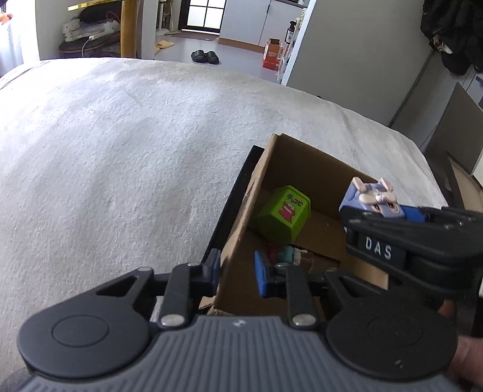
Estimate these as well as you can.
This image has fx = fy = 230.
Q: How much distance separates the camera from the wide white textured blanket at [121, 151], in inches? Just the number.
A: 12.7
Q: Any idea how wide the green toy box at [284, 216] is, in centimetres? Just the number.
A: 5.1
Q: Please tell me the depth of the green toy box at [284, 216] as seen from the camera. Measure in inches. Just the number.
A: 9.2
